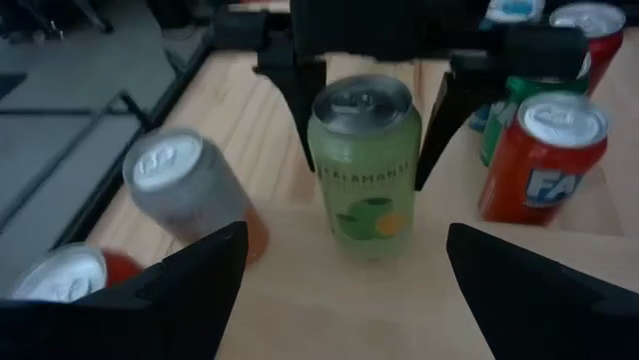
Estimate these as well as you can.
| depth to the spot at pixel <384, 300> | 9.7 inches |
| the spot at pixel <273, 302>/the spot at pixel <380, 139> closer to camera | the spot at pixel <380, 139> |
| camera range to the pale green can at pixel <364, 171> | 6.7 inches |
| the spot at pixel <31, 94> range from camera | 97.6 inches |
